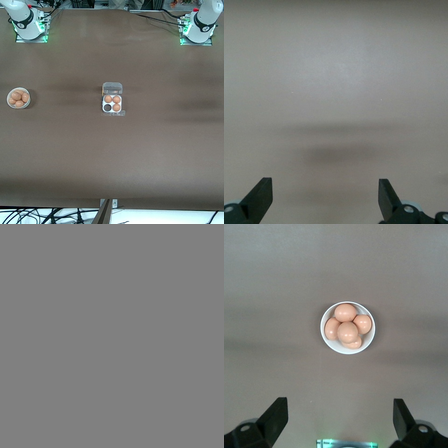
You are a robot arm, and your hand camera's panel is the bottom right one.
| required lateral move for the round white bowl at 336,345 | left |
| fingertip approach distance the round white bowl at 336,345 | 0.252 meters |
